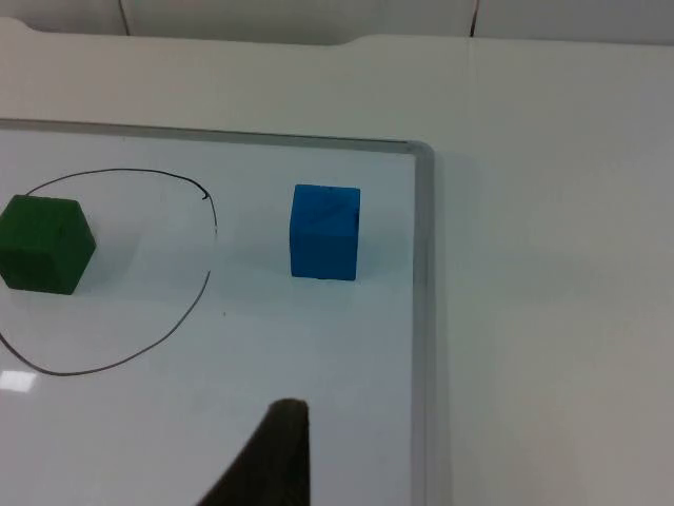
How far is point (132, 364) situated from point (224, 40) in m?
0.461

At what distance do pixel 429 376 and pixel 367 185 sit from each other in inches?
7.62

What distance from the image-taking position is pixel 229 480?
3.47 inches

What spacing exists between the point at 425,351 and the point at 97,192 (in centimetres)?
30.5

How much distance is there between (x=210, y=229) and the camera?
513mm

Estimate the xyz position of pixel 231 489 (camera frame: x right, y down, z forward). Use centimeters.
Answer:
(-1.4, 2.9, 8.6)

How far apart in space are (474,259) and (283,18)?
1.297 ft

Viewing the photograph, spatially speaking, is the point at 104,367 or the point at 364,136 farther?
the point at 364,136

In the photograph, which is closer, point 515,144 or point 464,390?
point 464,390

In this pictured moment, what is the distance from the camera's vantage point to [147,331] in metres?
0.447

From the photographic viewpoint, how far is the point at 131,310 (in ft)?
1.506

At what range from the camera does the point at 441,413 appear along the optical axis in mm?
407

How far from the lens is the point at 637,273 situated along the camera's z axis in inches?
19.23

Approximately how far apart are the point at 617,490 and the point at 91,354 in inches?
13.42

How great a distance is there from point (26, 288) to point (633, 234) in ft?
1.521

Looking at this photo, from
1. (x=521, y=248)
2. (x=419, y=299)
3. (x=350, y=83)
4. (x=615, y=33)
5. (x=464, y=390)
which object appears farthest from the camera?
(x=615, y=33)

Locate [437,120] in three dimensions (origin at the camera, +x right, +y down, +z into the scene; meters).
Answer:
(0.097, -0.144, 0.614)

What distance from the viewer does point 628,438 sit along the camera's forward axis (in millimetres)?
399

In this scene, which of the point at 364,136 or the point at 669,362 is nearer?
the point at 669,362

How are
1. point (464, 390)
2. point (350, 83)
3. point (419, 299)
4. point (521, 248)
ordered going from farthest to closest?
point (350, 83) → point (521, 248) → point (419, 299) → point (464, 390)

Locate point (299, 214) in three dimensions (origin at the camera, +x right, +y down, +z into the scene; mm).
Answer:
(-26, -40, 453)

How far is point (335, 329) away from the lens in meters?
0.448

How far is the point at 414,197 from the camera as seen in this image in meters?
0.537
